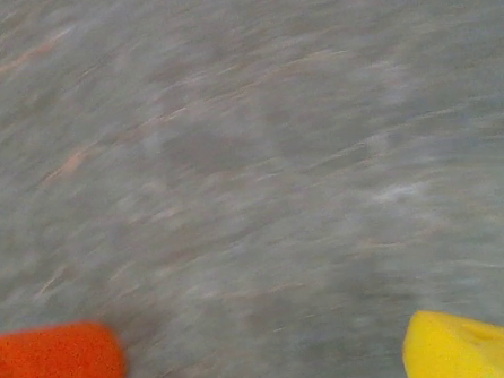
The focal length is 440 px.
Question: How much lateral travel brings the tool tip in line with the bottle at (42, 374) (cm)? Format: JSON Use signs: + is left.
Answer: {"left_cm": 6.5}

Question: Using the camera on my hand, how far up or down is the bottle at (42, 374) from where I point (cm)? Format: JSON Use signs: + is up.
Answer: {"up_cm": -9.6}

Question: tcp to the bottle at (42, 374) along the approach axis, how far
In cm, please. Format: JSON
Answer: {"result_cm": 6.7}

